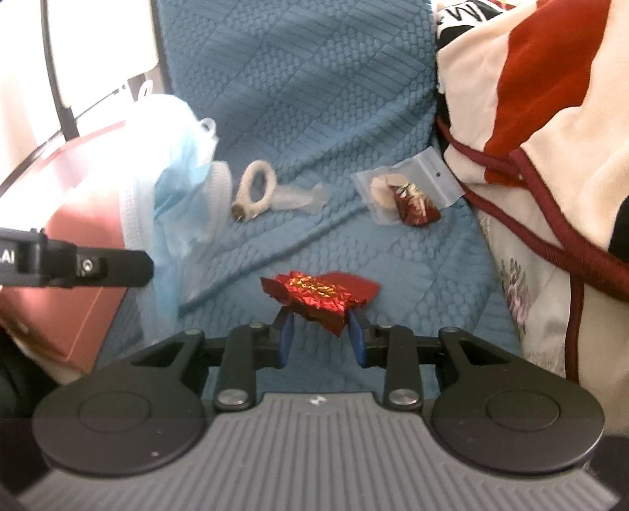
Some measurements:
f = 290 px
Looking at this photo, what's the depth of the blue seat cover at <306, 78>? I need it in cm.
approx. 32.3 centimeters
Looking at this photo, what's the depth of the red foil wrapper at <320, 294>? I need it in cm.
approx. 14.6 centimeters
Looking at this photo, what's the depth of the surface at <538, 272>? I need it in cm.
approx. 17.6 centimeters
